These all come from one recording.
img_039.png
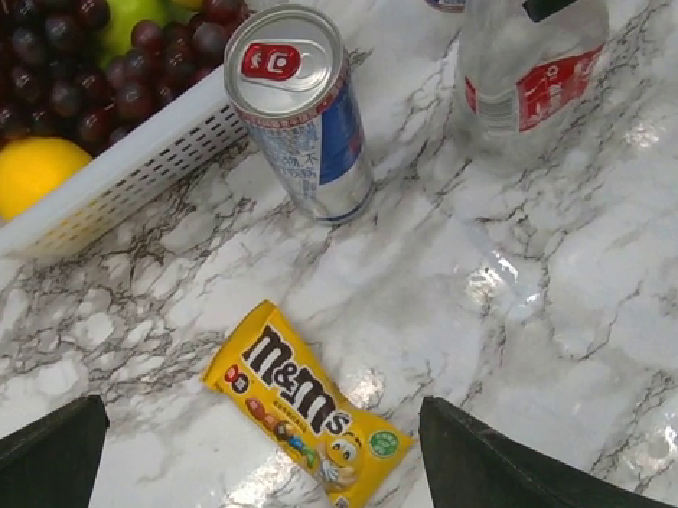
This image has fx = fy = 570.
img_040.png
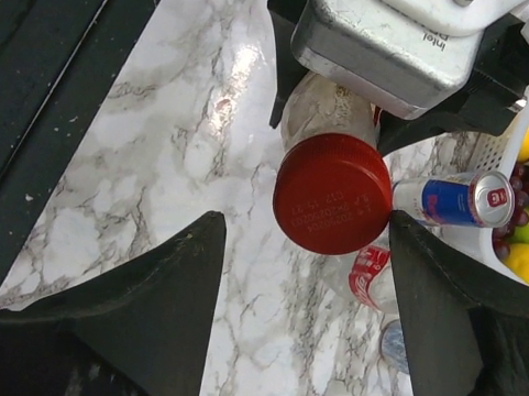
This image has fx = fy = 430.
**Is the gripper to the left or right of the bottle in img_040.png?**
Left.

